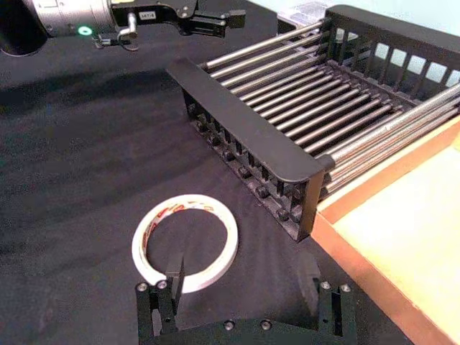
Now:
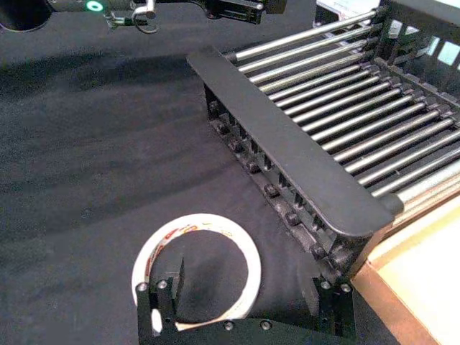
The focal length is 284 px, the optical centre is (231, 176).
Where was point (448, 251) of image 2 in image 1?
[387, 206]
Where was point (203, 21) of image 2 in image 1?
[178, 38]
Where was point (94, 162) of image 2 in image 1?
[91, 163]
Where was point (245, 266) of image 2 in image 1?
[225, 232]
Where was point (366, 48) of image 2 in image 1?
[319, 52]
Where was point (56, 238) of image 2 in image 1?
[63, 226]
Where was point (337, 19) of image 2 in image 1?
[294, 29]
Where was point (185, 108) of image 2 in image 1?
[168, 113]
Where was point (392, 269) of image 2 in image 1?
[343, 223]
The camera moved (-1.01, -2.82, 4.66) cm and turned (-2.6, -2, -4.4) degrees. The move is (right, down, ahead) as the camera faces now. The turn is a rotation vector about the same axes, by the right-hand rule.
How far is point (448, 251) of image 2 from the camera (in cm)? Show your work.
Match in image 1: (387, 206)
Lens distortion: small
With the camera's turn undone = (387, 206) rotated by (2.6, 2, 4.4) degrees = (397, 206)
Shift in x = 397 − 448 = -51 px
Pixels from centre = 397 − 231 = 166 px
Depth = (focal length × move right − pixels from centre × move ahead) / shift = (284 × (-1.01) − 166 × 4.66) / (-51) = (-286.84 − 773.56) / (-51) = -1060.4 / (-51) = 20.8 cm
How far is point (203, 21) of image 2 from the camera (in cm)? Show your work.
Match in image 1: (178, 38)
Lens distortion: small
With the camera's turn undone = (178, 38) rotated by (2.6, 2, 4.4) degrees = (198, 19)
Shift in x = 198 − 203 = -5 px, too small to triangulate
Depth ≈ 51.4 cm
